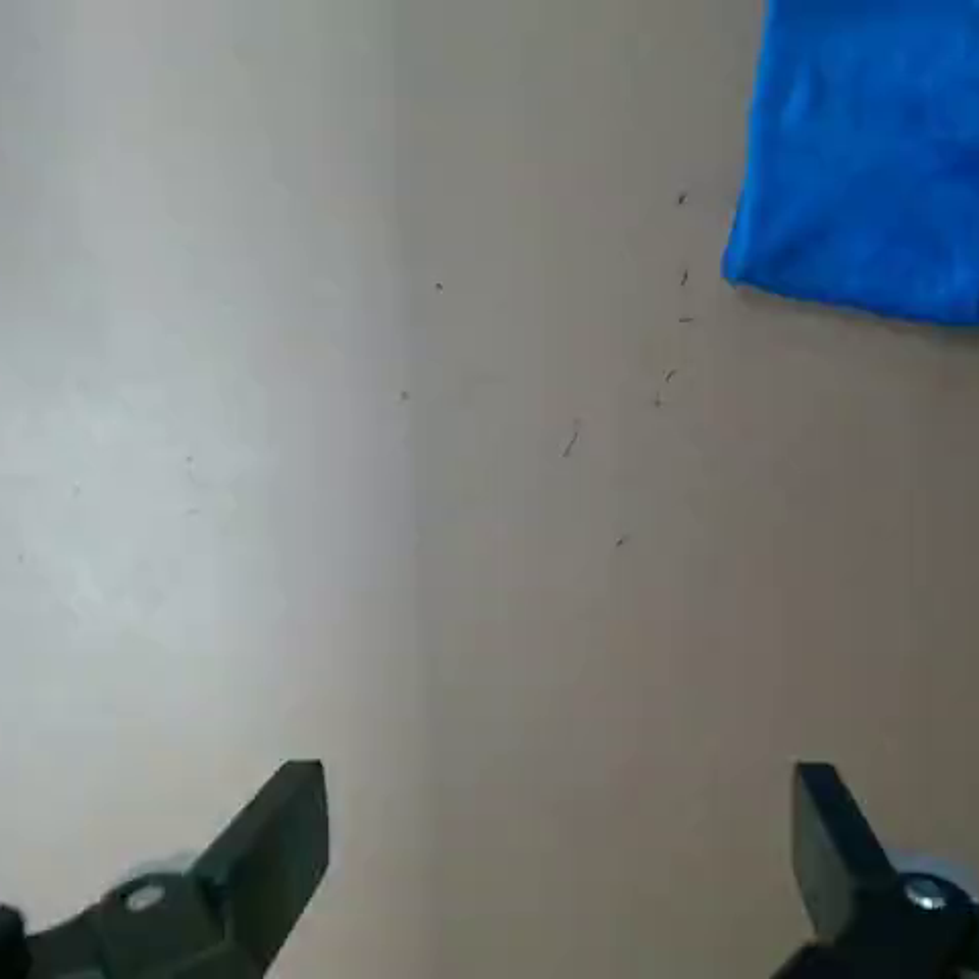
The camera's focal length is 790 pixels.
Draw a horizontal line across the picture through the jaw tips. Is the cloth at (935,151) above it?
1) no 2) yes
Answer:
2
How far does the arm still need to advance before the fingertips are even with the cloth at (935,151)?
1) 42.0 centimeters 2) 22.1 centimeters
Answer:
2
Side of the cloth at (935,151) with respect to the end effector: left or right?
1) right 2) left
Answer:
1
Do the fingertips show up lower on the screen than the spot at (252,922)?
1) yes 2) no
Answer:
2
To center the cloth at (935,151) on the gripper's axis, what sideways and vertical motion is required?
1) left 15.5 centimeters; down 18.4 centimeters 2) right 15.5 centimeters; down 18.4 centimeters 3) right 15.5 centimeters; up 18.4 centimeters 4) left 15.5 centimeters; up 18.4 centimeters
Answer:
3
